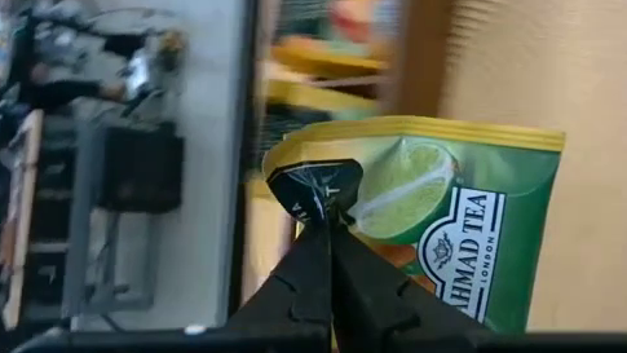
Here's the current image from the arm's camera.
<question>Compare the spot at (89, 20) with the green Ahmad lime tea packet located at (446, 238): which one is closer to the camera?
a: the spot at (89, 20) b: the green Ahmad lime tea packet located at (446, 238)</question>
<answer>b</answer>
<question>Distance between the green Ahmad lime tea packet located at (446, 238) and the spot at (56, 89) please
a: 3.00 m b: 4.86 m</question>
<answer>a</answer>
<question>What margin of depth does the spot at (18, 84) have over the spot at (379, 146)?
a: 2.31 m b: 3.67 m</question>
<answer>a</answer>
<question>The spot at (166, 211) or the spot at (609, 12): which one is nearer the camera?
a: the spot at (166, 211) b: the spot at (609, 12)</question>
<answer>b</answer>
